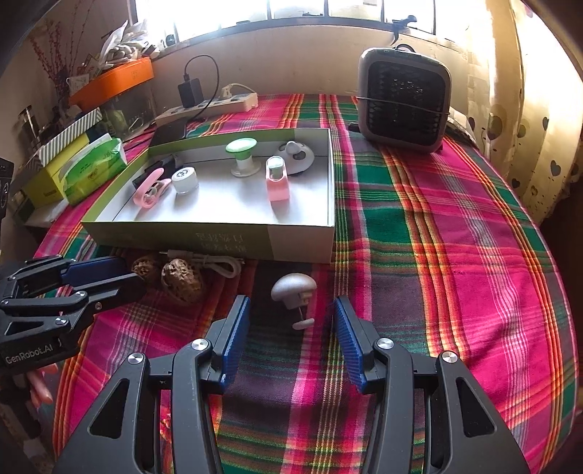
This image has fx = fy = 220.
In this image, the depth of the spot at column 337, row 423 is roughly 85 millimeters.
In this image, the depth of the spot at column 371, row 414 is roughly 86 millimeters.
In this image, the depth of the spot at column 163, row 171 is roughly 208 millimeters.
In this image, the depth of the spot at column 437, row 288 is roughly 127 millimeters.
In this image, the depth of the spot at column 325, row 410 is roughly 90 millimeters.
In this image, the depth of the spot at column 264, row 202 is roughly 192 millimeters.
As far as I can tell, the spot at column 412, row 121 is 211 millimeters from the camera.
